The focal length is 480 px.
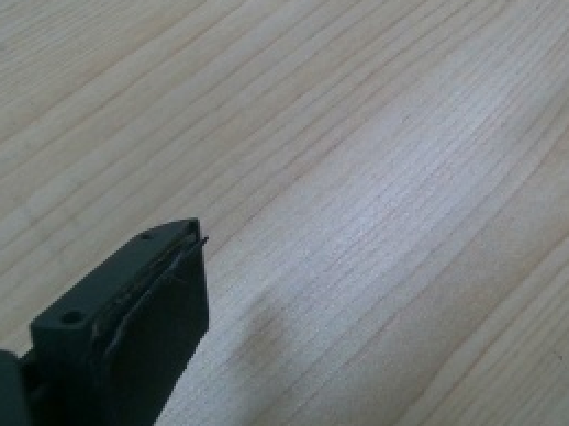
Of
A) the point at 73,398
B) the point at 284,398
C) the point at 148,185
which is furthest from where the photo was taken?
the point at 148,185

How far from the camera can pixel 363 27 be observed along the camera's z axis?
0.522 ft

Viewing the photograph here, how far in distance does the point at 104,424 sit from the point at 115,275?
0.070 feet

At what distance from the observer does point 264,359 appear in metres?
0.126

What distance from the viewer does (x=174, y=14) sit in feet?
0.560

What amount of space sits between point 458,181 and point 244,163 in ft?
0.210

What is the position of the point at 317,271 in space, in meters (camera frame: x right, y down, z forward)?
(0.009, 0.016, 0.132)

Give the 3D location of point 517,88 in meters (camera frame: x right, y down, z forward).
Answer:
(0.075, -0.040, 0.143)

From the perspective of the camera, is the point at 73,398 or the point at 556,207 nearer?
the point at 73,398

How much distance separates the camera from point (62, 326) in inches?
2.61

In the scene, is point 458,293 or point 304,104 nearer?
point 458,293

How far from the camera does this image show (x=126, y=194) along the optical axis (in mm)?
149

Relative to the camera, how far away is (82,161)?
15.5cm

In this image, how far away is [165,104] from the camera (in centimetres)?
15.8

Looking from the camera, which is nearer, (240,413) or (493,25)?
(240,413)

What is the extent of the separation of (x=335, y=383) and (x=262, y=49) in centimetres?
10.8

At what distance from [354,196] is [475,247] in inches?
1.48

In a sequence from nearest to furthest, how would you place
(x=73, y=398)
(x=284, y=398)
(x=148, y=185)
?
(x=73, y=398) < (x=284, y=398) < (x=148, y=185)

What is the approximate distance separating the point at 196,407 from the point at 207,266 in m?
0.037

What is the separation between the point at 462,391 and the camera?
116 mm

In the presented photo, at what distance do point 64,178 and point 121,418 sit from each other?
99 millimetres

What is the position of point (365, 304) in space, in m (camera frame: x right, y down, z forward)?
(0.022, 0.025, 0.127)

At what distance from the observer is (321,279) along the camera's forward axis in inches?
5.17
